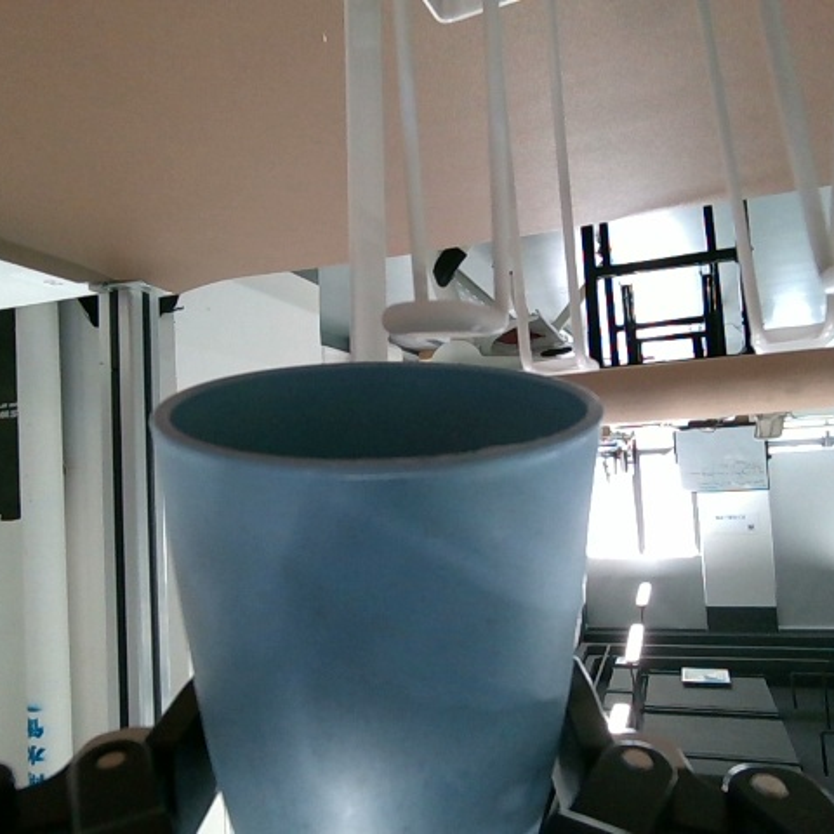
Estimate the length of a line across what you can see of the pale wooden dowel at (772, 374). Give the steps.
Physical size ≈ 1.2 cm
Endpoints: (771, 355), (776, 410)
Size in the image = sqrt((776 - 771)^2 + (410 - 355)^2) = 55 px
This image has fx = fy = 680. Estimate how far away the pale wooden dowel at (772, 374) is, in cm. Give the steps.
Distance from the camera = focal length * physical size / size in the image = 680 * 1.2 / 55 = 14.8 cm
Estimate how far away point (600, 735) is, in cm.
11.9
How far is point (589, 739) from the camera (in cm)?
11.9
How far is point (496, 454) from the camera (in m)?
0.093
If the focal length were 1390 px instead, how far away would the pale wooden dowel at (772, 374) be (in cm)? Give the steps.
Distance from the camera = focal length * physical size / size in the image = 1390 * 1.2 / 55 = 30.3 cm
